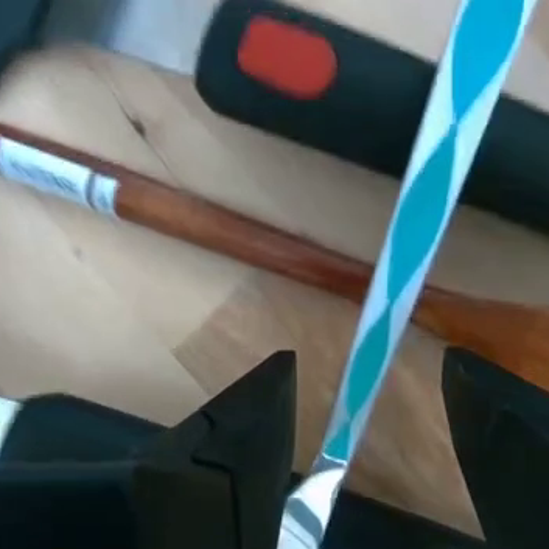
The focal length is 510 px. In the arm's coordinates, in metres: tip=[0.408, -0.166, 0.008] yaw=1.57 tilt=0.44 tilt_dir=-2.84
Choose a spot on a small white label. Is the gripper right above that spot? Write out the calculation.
Small white label: at (61, 178)
Spot straight below the gripper: (374, 373)
Gap right in the picture ≈ -0.078 m
Gap up in the picture ≈ 0.047 m
Picture right, in the arm's axes = (cos(yaw), sin(yaw)) = (cos(1.57), sin(1.57)) = (0.001, 1.000)
Picture up, in the arm's axes = (-sin(yaw), cos(yaw)) = (-1.000, 0.001)
Move = gap right × picture right + gap up × picture up = -0.078 × (0.001, 1.000) + 0.047 × (-1.000, 0.001) = (-0.047, -0.078) m
Target = tip + move = (0.408, -0.166) + (-0.047, -0.078) = (0.361, -0.244) m
Distance to move = √((-0.047)² + (-0.078)²) = 0.091 m
Lined up (within 0.02 m)? 0.091 ≥ 0.02, so no
